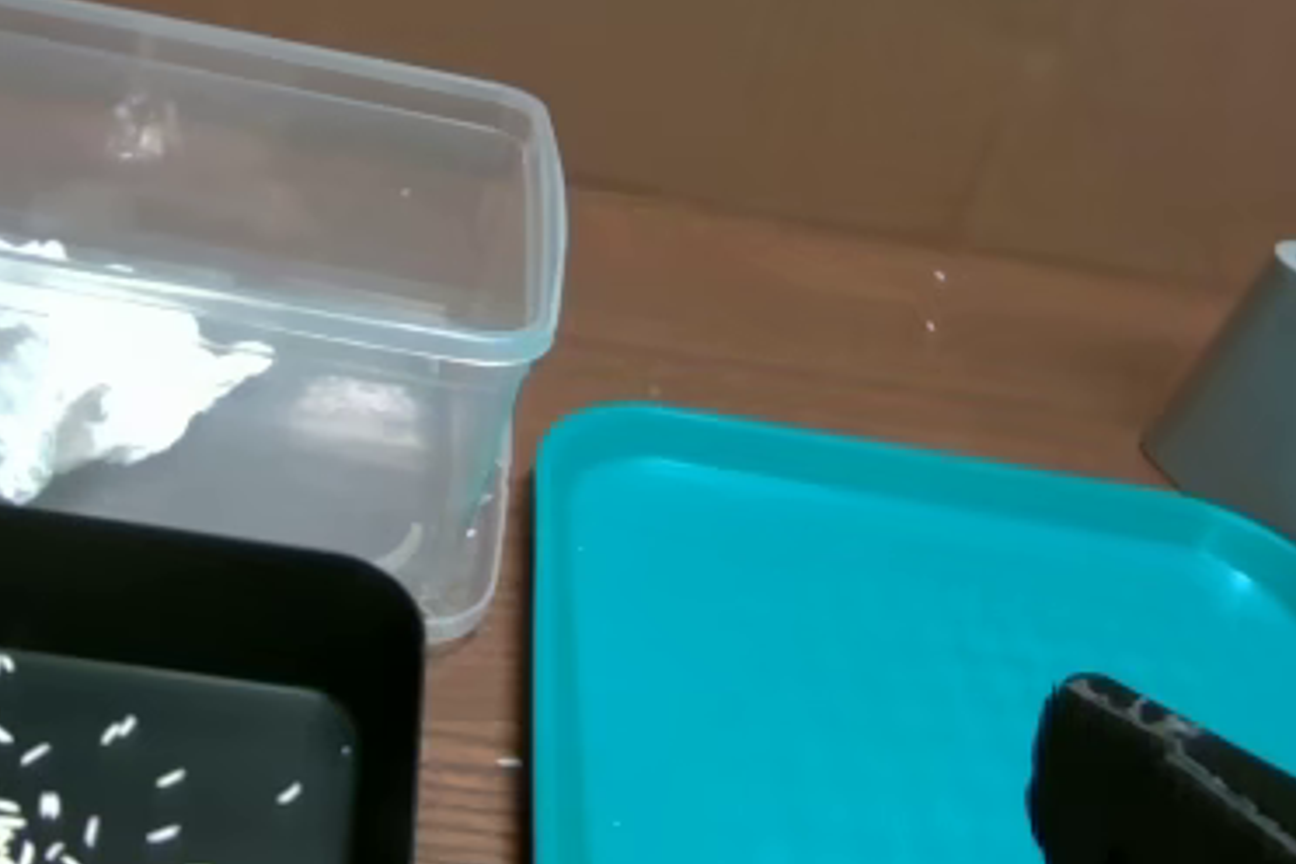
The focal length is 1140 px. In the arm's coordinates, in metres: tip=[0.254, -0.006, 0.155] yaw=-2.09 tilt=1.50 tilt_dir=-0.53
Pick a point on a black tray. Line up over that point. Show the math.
Black tray: pixel (235, 646)
Spot straight below the gripper: below the picture
Offset right in the picture ≈ -0.037 m
Offset up in the picture ≈ 0.145 m
Picture right, in the arm's axes = (cos(yaw), sin(yaw)) = (cos(-2.09), sin(-2.09)) = (-0.496, -0.868)
Picture up, in the arm's axes = (-sin(yaw), cos(yaw)) = (0.868, -0.496)
Move = offset right × picture right + offset up × picture up = -0.037 × (-0.496, -0.868) + 0.145 × (0.868, -0.496) = (0.144, -0.040) m
Goal = tip + move = (0.254, -0.006) + (0.144, -0.040) = (0.398, -0.046) m
Distance to move = √(0.144² + (-0.040)²) = 0.149 m
Lined up before the move (within 0.02 m)? 0.149 ≥ 0.02, so no
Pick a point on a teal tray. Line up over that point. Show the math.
Teal tray: pixel (823, 600)
Spot straight below the gripper: below the picture
Offset right in the picture ≈ 0.142 m
Offset up in the picture ≈ 0.207 m
Picture right, in the arm's axes = (cos(yaw), sin(yaw)) = (cos(-2.09), sin(-2.09)) = (-0.496, -0.868)
Picture up, in the arm's axes = (-sin(yaw), cos(yaw)) = (0.868, -0.496)
Move = offset right × picture right + offset up × picture up = 0.142 × (-0.496, -0.868) + 0.207 × (0.868, -0.496) = (0.109, -0.226) m
Goal = tip + move = (0.254, -0.006) + (0.109, -0.226) = (0.363, -0.232) m
Distance to move = √(0.109² + (-0.226)²) = 0.251 m
Lined up before the move (within 0.02 m)? 0.251 ≥ 0.02, so no
